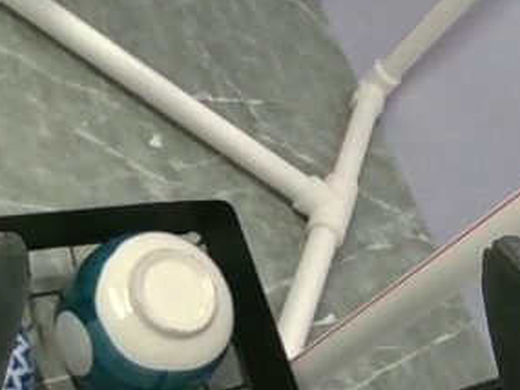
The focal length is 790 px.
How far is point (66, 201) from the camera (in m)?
0.588
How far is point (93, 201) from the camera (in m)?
0.600
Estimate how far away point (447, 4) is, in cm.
74.2
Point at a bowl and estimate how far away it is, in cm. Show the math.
Position in the image: (143, 312)
Edge pixels: (76, 274), (214, 369)
Span in the image = √((214 - 76)² + (369 - 274)²) = 168 px
Physical span ≈ 10.3 cm
Distance = focal length × physical span / span in the image = 790 × 10.3 / 168 = 48.4 cm
